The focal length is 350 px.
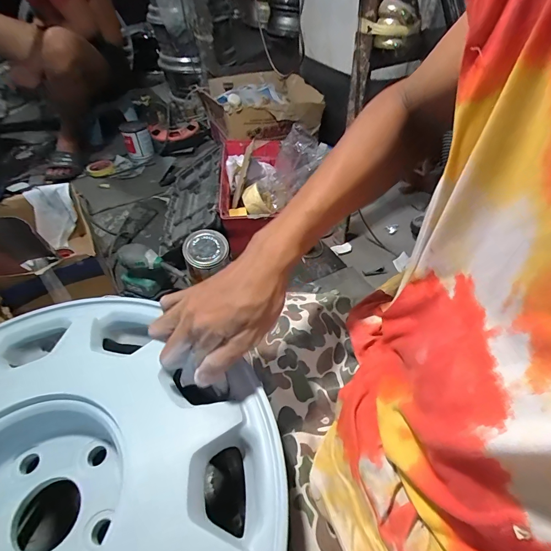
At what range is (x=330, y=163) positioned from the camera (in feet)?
1.18

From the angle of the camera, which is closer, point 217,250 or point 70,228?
point 217,250

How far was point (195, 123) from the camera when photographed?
1.48 meters

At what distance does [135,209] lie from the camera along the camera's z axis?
3.762 ft

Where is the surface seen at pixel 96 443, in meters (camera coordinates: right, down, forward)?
(-0.182, 0.171, 0.354)

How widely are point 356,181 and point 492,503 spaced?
274mm

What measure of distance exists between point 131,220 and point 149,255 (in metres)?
0.35

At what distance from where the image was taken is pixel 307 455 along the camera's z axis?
370 mm

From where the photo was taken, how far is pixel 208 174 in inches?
42.34

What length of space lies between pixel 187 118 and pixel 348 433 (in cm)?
147.7

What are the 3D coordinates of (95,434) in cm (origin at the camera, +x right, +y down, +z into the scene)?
(-18.6, 16.4, 35.7)

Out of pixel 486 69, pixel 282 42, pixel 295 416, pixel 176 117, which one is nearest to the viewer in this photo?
pixel 486 69

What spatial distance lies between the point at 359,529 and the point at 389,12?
76.4 cm

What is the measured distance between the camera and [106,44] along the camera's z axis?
1312 millimetres

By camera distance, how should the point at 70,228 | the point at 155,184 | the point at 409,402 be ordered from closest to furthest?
the point at 409,402, the point at 70,228, the point at 155,184

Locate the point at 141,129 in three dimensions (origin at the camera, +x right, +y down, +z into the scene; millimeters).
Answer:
(-523, -572, 1356)

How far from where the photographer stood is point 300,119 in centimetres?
119.8

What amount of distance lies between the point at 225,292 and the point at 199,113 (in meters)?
1.48

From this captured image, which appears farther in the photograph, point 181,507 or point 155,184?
point 155,184

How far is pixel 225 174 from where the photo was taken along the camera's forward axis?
1039mm

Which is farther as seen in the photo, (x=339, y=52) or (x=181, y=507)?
(x=339, y=52)

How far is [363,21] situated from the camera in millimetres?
637

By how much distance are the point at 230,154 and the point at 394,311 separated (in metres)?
0.93
